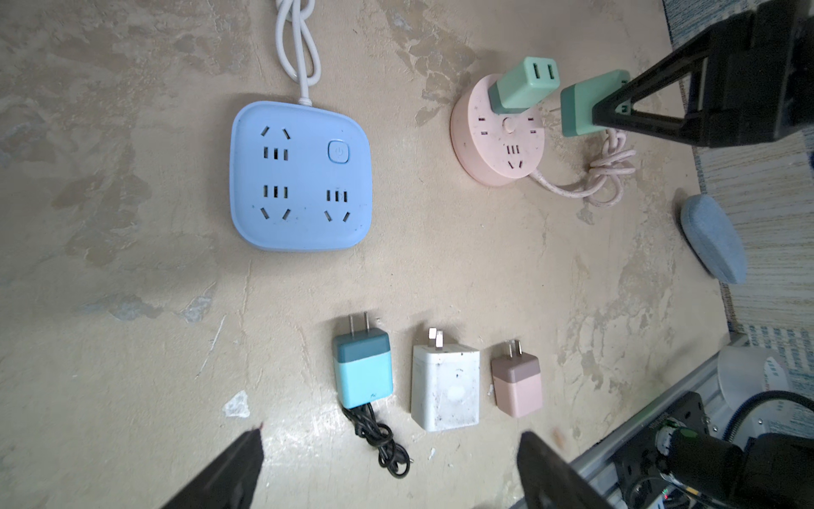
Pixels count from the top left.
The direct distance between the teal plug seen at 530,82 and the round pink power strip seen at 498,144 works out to 0.053 m.
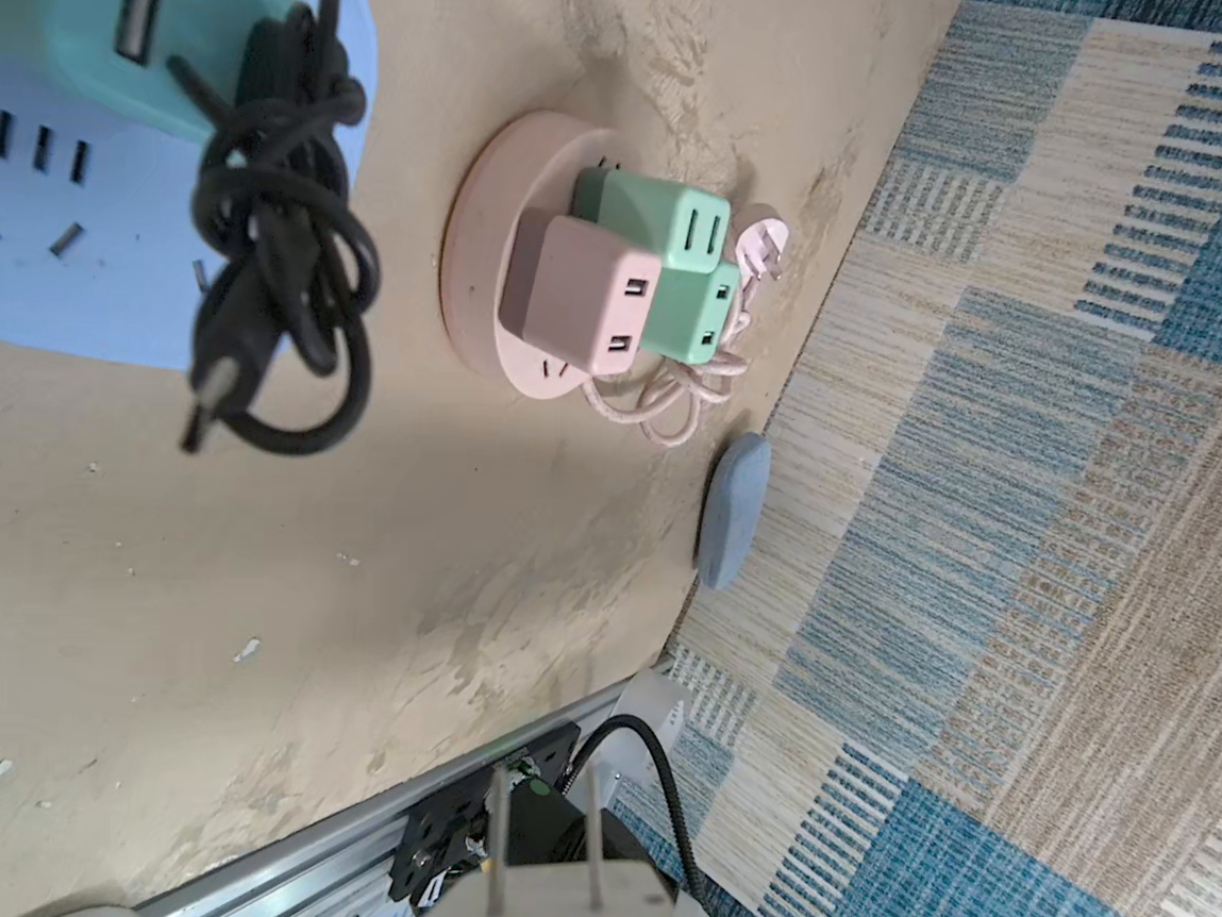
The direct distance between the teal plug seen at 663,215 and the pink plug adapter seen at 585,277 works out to 0.037 m.
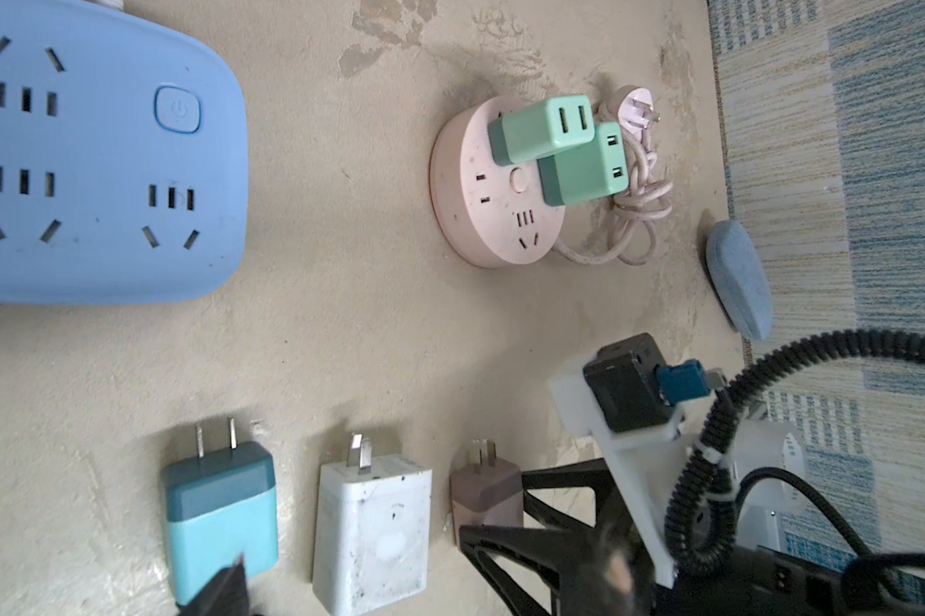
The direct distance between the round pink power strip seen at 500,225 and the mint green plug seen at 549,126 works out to 0.059 m.
